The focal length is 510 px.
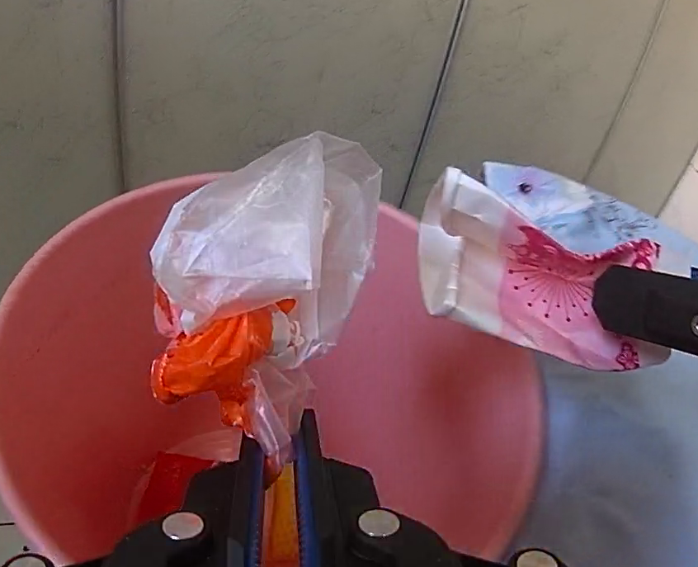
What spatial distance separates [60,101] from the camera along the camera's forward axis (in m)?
0.453

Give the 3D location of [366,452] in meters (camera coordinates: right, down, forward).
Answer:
(0.013, 0.105, 0.305)

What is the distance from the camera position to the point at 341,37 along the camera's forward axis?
1.741 feet

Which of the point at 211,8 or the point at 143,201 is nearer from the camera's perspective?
the point at 143,201

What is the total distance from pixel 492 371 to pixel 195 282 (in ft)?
0.550

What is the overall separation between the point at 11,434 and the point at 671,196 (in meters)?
1.318

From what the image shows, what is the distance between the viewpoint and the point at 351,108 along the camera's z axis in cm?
60.7

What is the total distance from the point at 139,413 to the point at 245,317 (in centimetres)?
23.2

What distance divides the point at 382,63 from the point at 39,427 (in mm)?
543

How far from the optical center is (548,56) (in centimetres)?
64.4

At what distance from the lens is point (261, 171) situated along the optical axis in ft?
0.324

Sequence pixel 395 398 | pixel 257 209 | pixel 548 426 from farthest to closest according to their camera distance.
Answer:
1. pixel 395 398
2. pixel 548 426
3. pixel 257 209

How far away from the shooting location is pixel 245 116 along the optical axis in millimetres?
563

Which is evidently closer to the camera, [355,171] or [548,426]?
[355,171]

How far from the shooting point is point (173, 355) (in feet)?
0.322

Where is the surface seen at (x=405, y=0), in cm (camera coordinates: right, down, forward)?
(7.4, -32.4, 52.0)

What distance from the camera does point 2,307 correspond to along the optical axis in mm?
165

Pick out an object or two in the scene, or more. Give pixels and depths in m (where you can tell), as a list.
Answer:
- crumpled clear plastic bag (269, 243)
- carton (523, 277): 0.138 m
- pink bin (36, 335): 0.184 m
